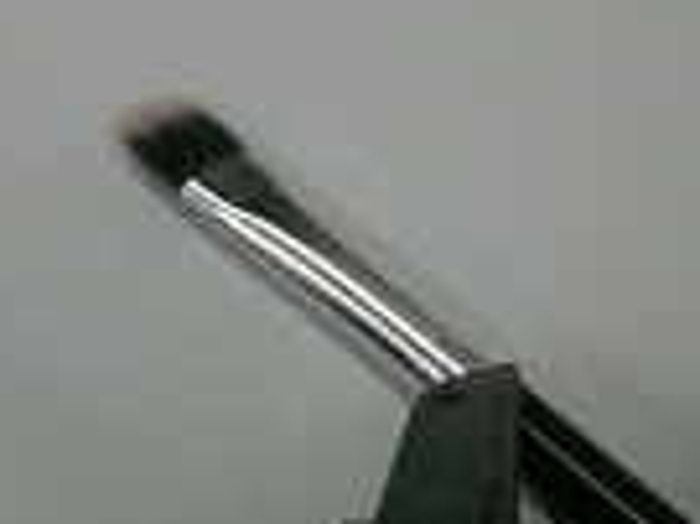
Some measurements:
1. Guess how far the small brush located at [334, 282] is from the lens. In centimetres, please. Reply in plain English.
The distance between the lens and the small brush located at [334, 282] is 12.3 centimeters.
2. In the actual world, the small brush located at [334, 282] is how far from pixel [526, 262], in centimetres? Reply in plain English.
From the small brush located at [334, 282] to pixel [526, 262] it is 2.1 centimeters.
3. So how far away from us is pixel [458, 215] in this picture, in centimetres? Reply in plain English.
From where the picture was taken, pixel [458, 215] is about 12.4 centimeters away.
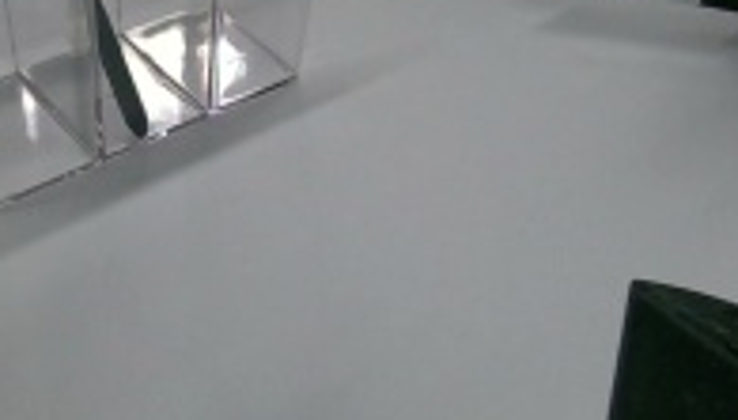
4. Guess how far pixel [690, 1] is from the lens. In centimetres, please. Reply in plain English.
The distance between the lens and pixel [690, 1] is 36.0 centimeters.
5. In the actual world, pixel [690, 1] is how far from pixel [387, 202], in centimetres? Reply in plain English.
From pixel [690, 1] to pixel [387, 202] it is 17.2 centimeters.
6. So how far away from us is pixel [194, 111] in this picture, in centimetres? Reply in plain English.
From where the picture was taken, pixel [194, 111] is about 26.8 centimeters away.
